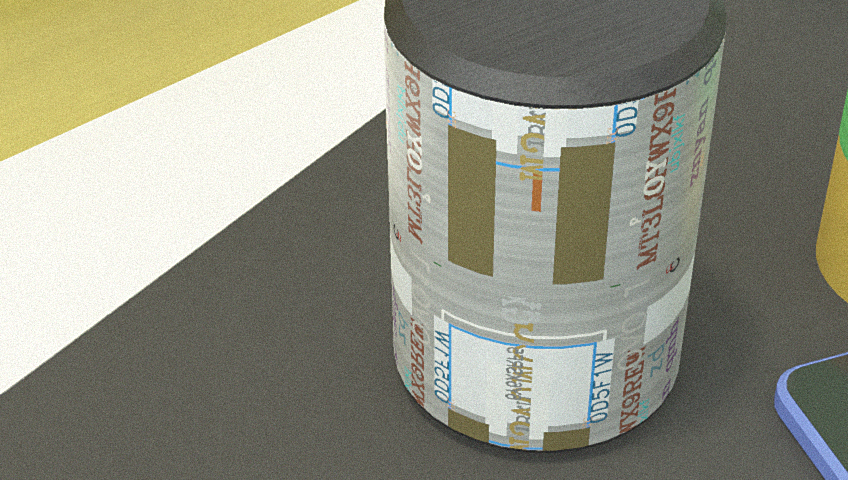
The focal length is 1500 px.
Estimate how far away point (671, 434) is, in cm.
37.2
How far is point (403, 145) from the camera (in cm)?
32.8
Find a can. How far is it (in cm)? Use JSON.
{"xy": [545, 208], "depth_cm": 31.3}
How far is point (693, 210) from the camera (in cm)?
33.8
